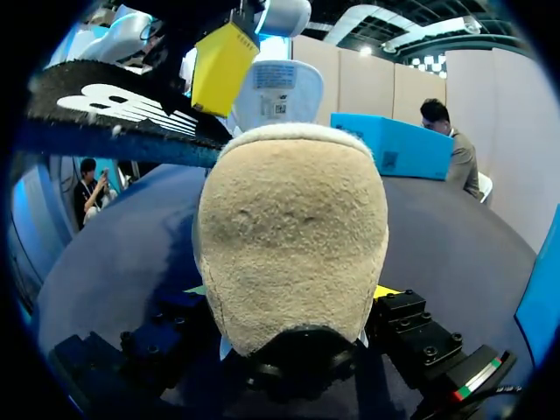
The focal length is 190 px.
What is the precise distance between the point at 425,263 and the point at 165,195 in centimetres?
42.2

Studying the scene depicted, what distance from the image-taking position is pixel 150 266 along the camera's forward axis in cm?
14.6

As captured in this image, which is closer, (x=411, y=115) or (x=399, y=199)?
(x=399, y=199)

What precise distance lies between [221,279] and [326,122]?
7.402 ft

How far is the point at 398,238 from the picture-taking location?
7.75 inches

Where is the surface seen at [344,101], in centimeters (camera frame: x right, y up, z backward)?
(63.5, 138.5, -188.8)

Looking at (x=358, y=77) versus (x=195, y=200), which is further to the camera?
(x=358, y=77)

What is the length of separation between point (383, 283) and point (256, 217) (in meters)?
0.14

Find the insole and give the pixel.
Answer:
(114, 114)

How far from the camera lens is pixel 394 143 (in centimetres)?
36.2

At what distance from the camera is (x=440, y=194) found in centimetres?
32.8

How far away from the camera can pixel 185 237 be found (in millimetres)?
191

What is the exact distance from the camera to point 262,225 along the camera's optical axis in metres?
0.05

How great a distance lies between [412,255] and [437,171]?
42.8 cm

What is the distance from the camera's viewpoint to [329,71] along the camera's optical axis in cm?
164.4

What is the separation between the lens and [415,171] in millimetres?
406

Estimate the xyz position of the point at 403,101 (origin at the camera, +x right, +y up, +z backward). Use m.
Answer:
(1.522, 1.547, -1.826)

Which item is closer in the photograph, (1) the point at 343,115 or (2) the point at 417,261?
(2) the point at 417,261
